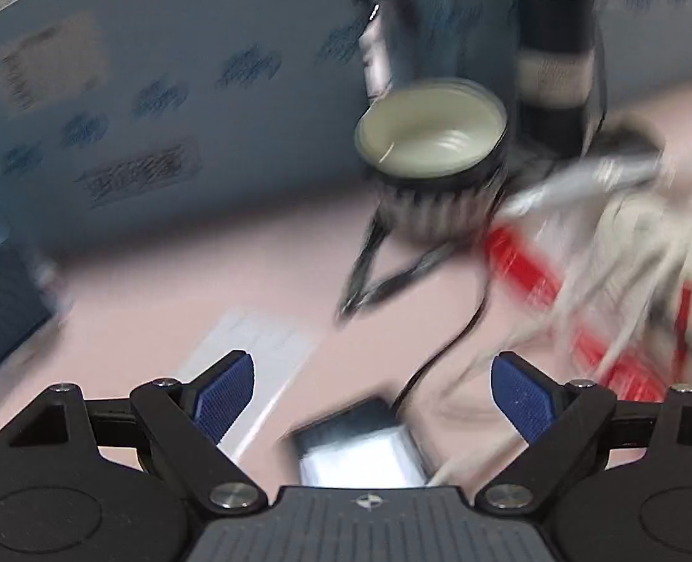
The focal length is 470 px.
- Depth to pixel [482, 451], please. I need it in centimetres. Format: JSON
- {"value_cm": 24.7}
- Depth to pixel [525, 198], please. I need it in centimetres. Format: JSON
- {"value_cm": 32.5}
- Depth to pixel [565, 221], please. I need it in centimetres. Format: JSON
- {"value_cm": 31.9}
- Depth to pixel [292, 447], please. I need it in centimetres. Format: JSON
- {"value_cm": 26.6}
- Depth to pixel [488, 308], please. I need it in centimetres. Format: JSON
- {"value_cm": 31.7}
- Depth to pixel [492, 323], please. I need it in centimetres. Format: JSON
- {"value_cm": 30.8}
